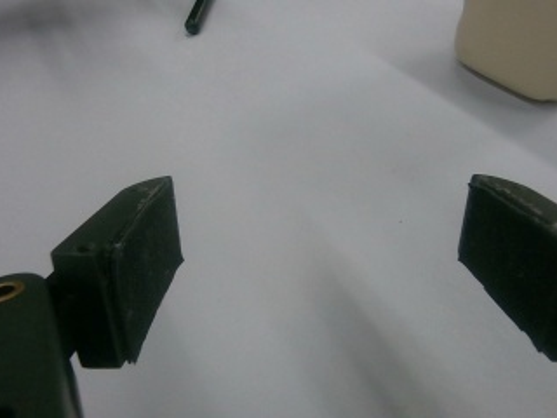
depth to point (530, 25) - 0.187 meters.
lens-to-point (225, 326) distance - 0.159 meters.
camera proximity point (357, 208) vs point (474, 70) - Point (357, 208).
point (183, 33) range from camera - 0.315 meters.
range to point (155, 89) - 0.273 meters.
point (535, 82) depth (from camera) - 0.203 meters.
